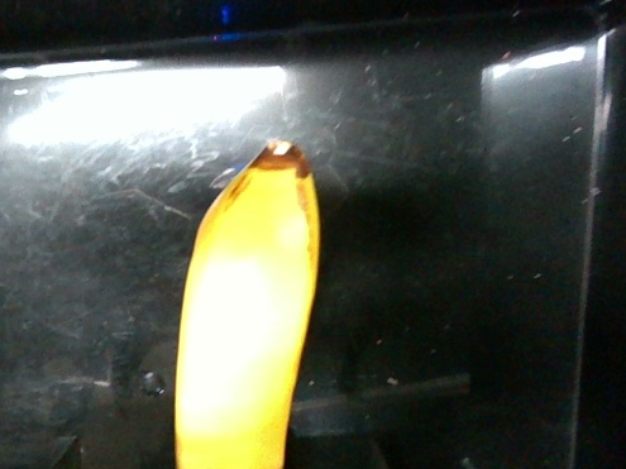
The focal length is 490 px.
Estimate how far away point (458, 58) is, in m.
0.15
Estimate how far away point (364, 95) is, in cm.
15.0
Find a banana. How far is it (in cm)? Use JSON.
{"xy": [243, 371], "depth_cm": 13.2}
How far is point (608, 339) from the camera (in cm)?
15.8
